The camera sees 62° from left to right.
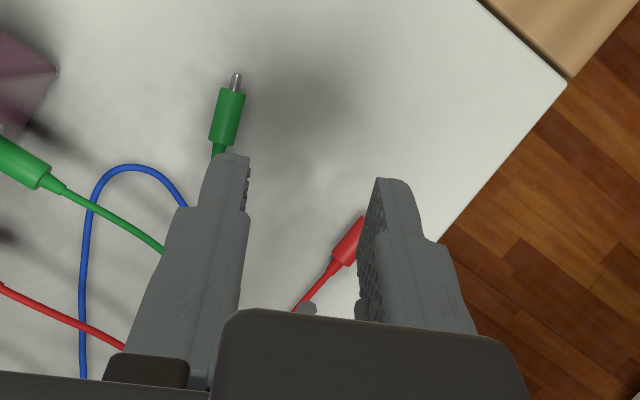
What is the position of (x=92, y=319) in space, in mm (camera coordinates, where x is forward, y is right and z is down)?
(314, -133, 70)

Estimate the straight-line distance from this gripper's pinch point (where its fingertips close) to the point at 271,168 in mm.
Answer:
143

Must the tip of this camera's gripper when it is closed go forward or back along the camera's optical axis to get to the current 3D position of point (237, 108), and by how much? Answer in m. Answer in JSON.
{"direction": "forward", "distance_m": 0.117}

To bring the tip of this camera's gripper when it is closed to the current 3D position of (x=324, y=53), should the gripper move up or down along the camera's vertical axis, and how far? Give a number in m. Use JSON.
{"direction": "up", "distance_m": 0.079}

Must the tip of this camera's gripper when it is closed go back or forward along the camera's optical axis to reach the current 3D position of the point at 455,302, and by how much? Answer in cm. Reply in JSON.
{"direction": "back", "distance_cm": 4.7}

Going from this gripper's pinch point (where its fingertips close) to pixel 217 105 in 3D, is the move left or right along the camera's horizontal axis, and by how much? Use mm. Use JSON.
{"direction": "left", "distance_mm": 48}

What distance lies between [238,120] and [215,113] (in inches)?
0.48

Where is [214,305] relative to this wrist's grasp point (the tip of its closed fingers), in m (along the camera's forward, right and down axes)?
(-0.060, -0.015, 0.017)

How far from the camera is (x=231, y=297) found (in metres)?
0.10

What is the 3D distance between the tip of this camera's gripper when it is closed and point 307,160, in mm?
143

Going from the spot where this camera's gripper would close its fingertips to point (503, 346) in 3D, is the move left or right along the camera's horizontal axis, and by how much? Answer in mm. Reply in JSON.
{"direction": "right", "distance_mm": 24}

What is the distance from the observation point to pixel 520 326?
1.29 m

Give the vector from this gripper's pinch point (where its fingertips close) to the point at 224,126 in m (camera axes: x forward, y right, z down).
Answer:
(0.117, -0.045, -0.040)

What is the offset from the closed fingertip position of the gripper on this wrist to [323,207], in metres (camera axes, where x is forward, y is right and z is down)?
(0.149, 0.006, 0.002)

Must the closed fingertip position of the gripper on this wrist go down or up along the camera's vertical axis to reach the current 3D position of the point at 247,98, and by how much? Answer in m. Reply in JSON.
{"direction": "up", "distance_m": 0.056}

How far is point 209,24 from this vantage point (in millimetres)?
275

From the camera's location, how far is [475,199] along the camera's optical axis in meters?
1.19

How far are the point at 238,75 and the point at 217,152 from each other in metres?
0.04

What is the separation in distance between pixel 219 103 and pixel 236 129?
16 mm

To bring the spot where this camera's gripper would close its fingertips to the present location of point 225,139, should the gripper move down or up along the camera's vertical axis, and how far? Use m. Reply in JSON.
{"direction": "up", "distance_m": 0.033}
